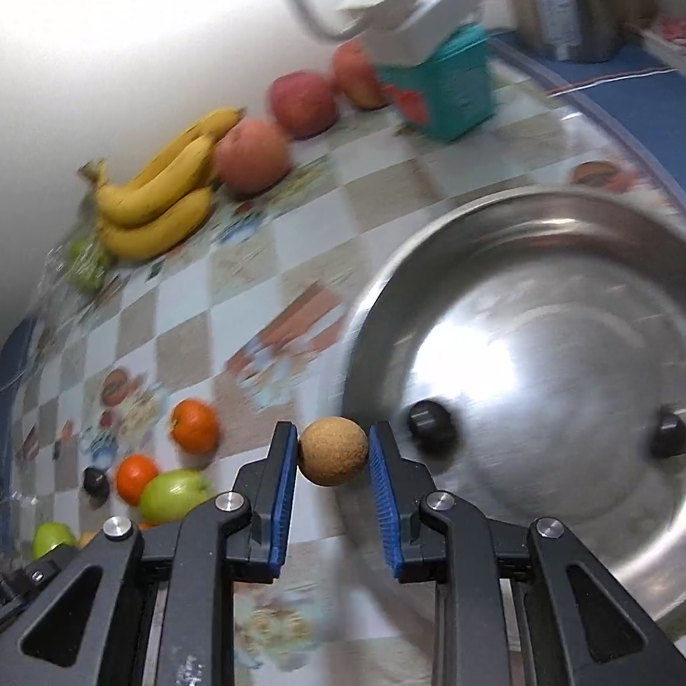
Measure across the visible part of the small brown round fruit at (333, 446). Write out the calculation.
True size ~ 2.5 cm
Endpoints: (333, 416), (333, 485)
Size in pixels = 485 - 416 = 69 px
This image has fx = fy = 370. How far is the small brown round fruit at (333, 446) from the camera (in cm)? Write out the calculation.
Depth = focal length * true size / size in pixels = 370 * 2.5 / 69 = 13.4 cm
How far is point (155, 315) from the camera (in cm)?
32.2
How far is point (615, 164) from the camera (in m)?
0.18
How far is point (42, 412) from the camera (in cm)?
37.3
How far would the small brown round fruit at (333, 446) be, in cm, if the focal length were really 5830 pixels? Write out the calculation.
Depth = focal length * true size / size in pixels = 5830 * 2.5 / 69 = 211.2 cm
